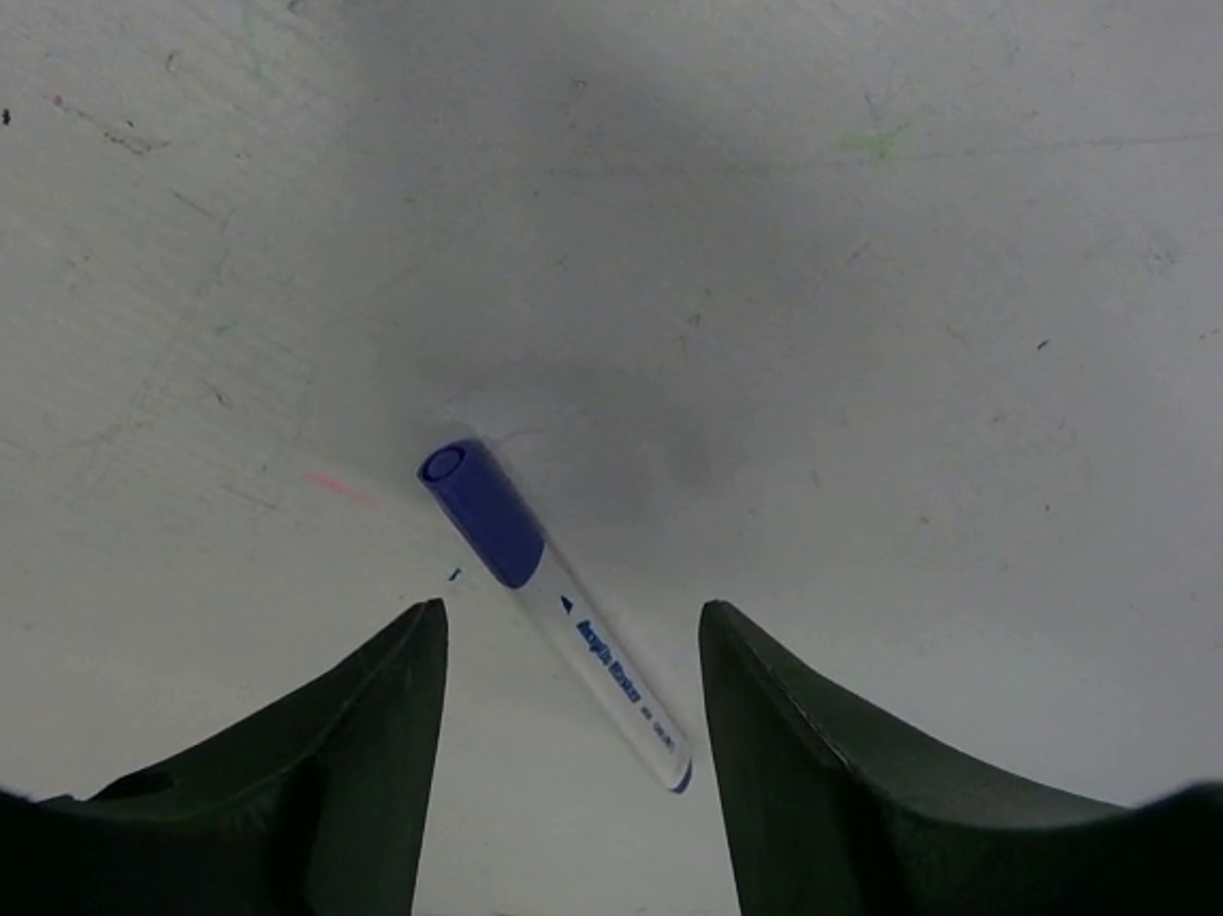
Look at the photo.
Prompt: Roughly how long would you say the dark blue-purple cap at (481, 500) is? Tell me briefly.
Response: Somewhere around 1.2 inches.

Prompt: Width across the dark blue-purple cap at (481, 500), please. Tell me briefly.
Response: Close to 0.6 inches.

